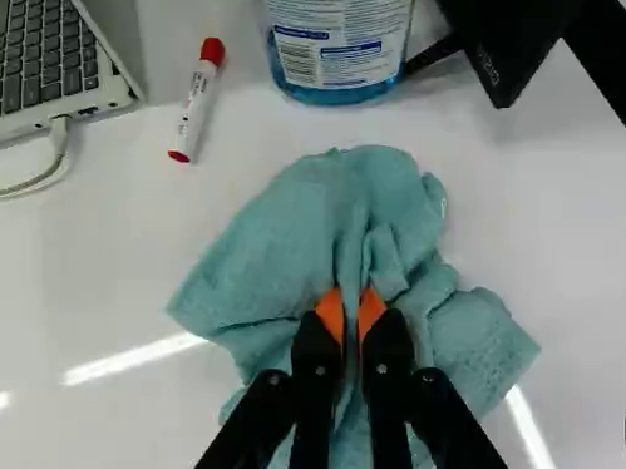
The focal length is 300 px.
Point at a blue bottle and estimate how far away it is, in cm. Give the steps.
Position in the image: (338, 42)
Edges: (269, 21), (412, 21)
Apparent size = 412 - 269 = 143 px
Physical size ≈ 9.6 cm
Depth = focal length * physical size / apparent size = 300 * 9.6 / 143 = 20.1 cm
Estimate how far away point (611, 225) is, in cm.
23.5
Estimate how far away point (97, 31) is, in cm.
19.4
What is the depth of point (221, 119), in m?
0.257
